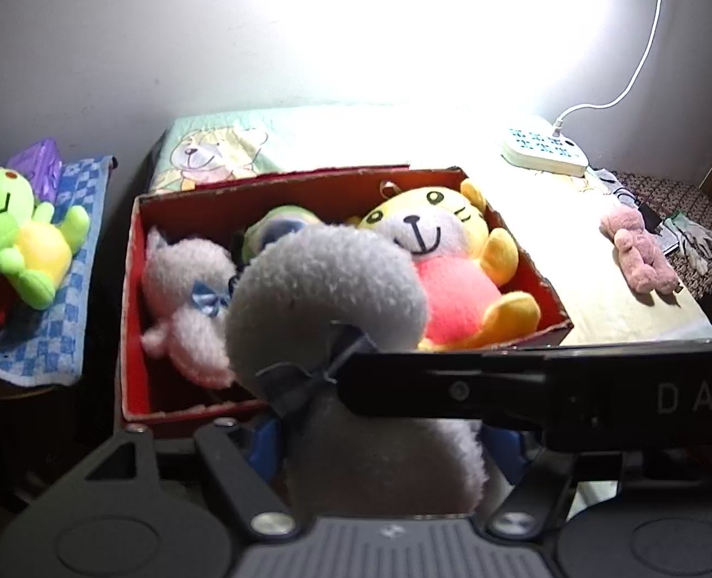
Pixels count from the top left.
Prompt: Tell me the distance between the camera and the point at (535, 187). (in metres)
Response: 0.612 m

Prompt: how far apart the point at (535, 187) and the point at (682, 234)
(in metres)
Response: 0.596 m

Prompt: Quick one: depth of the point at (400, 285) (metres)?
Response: 0.123 m

